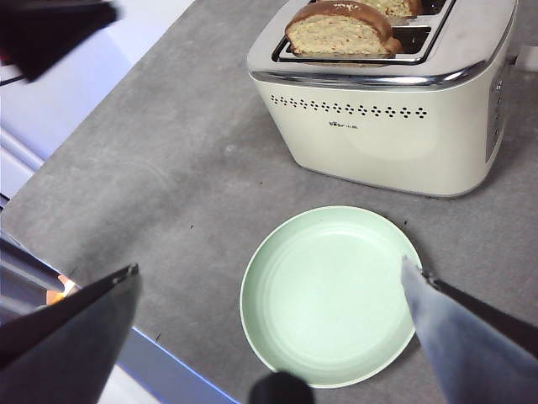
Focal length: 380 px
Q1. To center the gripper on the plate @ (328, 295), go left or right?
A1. right

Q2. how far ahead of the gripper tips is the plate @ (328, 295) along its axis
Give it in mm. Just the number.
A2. 240

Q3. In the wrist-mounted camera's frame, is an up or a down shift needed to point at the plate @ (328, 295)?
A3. down

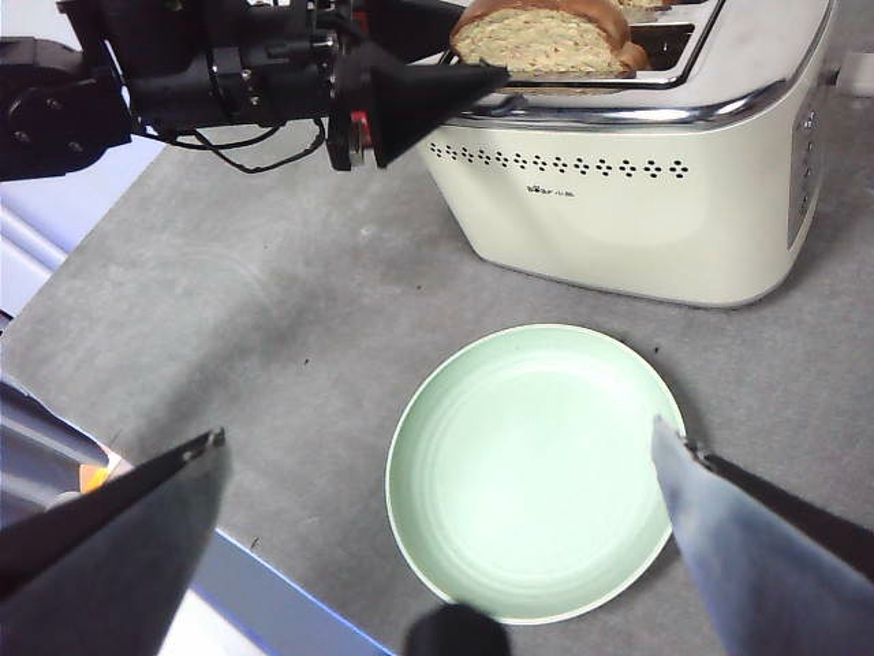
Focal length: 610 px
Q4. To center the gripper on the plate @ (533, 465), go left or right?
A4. right

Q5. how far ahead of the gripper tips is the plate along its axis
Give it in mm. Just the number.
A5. 242

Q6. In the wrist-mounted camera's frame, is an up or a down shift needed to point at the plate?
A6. down

